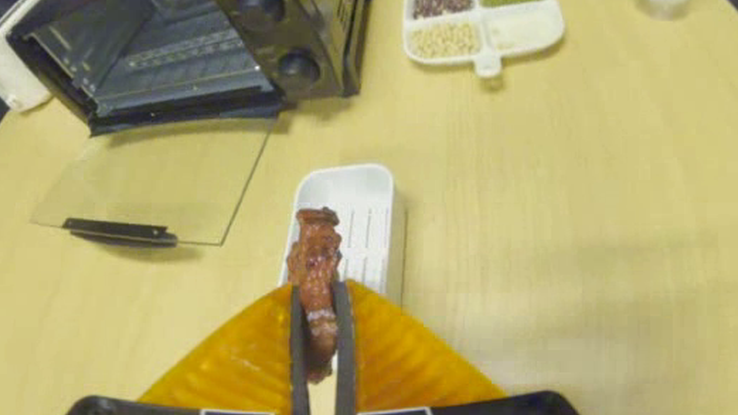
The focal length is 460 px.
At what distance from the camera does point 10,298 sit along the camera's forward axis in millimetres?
441

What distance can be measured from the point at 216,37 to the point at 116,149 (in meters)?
0.203

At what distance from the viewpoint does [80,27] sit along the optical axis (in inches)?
17.23

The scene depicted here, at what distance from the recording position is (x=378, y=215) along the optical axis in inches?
13.08

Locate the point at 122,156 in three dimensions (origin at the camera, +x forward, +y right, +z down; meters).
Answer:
(0.499, -0.294, -0.060)

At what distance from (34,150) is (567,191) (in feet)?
2.358

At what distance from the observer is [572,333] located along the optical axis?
275 mm

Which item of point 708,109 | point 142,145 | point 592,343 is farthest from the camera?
point 142,145

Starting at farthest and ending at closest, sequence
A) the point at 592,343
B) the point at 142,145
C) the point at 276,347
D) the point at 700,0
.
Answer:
the point at 142,145, the point at 700,0, the point at 592,343, the point at 276,347

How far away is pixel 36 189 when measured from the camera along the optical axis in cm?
53.5

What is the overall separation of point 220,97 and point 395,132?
18.9 centimetres

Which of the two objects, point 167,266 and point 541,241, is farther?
point 167,266

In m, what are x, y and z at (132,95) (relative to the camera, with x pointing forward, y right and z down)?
(0.475, -0.276, -0.141)

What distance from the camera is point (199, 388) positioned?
91 millimetres

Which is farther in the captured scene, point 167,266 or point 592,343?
point 167,266

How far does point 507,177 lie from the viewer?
34.7cm

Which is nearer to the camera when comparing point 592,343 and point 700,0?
point 592,343

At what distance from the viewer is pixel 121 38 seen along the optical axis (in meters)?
0.508

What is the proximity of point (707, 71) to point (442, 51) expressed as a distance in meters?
0.261

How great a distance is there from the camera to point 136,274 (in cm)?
40.8

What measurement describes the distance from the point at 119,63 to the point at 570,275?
56.9 cm

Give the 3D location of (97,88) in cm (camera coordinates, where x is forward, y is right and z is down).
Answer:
(47.8, -33.2, -15.4)

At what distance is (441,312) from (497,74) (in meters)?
0.241
